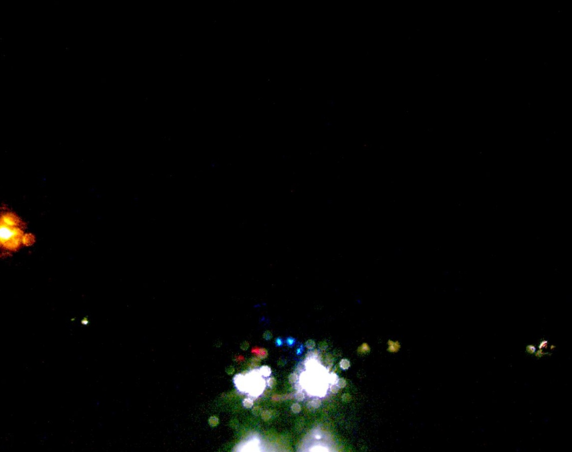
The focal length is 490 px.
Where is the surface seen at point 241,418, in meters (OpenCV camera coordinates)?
(-1.18, 4.89, 11.75)

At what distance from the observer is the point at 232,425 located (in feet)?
34.5

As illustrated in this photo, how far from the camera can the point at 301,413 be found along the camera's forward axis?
12.1 meters

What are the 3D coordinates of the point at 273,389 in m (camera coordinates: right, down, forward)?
(-0.30, 3.72, 10.60)

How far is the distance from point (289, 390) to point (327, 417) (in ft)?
4.38

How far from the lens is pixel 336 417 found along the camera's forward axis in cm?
1081

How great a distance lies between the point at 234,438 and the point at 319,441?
5.81 ft

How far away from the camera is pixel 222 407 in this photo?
14.1m

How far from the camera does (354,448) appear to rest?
738 centimetres

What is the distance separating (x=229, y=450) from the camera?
7677 millimetres

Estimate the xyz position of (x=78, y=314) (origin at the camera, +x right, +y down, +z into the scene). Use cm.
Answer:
(-1095, 468, 2540)

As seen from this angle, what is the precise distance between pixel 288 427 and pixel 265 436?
0.54 meters

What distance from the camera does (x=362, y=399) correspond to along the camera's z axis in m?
14.6

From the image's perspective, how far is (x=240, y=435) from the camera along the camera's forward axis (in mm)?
9174

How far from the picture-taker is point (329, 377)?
28460mm
